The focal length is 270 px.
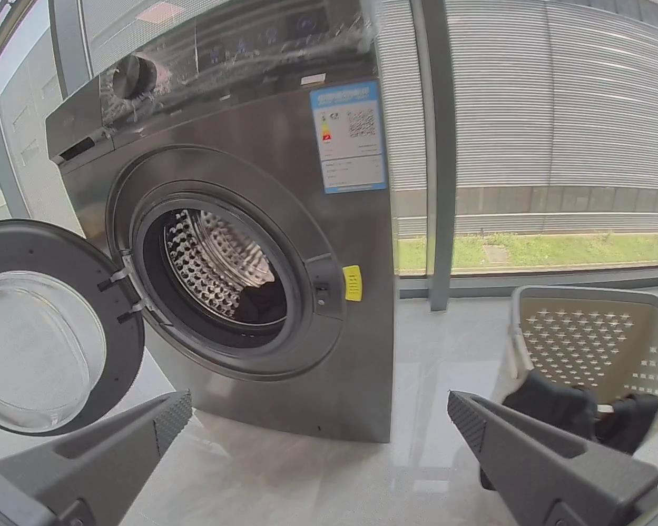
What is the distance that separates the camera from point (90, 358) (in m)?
0.396

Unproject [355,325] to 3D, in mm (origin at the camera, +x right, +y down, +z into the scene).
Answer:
(40, 91, 399)

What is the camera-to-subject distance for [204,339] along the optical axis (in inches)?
20.33

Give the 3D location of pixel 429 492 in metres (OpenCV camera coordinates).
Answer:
(0.224, 0.497, 0.474)

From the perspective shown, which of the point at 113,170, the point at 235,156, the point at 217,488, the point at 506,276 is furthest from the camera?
the point at 506,276

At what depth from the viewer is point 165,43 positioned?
23.9 cm

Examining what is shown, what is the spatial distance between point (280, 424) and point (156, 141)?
0.662 m

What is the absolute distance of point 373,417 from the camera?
0.523 m

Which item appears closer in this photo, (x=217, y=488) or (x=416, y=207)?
(x=217, y=488)

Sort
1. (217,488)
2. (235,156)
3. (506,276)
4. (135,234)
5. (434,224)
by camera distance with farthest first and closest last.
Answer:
(506,276) → (434,224) → (217,488) → (135,234) → (235,156)

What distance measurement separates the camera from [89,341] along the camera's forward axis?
394 millimetres

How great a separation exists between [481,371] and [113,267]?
962 millimetres

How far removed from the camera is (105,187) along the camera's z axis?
0.366m

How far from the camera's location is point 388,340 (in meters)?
0.403

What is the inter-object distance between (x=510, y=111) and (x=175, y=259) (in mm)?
1043

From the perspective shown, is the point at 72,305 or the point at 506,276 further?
the point at 506,276

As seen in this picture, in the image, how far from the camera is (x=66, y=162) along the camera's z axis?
0.357 meters

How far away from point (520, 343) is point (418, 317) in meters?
0.597

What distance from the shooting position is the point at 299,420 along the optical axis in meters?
0.590

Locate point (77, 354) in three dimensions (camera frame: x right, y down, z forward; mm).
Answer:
(-415, 157, 337)

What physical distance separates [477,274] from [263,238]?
970 millimetres

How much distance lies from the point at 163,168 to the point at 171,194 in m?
0.040
